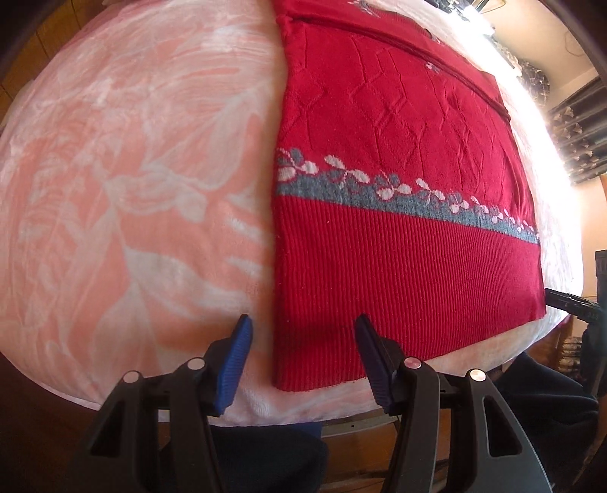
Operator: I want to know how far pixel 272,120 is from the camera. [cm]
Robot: 14.3 centimeters
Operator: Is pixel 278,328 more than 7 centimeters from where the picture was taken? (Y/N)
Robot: Y
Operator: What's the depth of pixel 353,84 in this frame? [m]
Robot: 0.162 meters
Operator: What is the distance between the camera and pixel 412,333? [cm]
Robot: 14.2 centimeters
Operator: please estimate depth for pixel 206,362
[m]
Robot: 0.076 meters
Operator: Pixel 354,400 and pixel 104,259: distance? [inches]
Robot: 7.2 inches
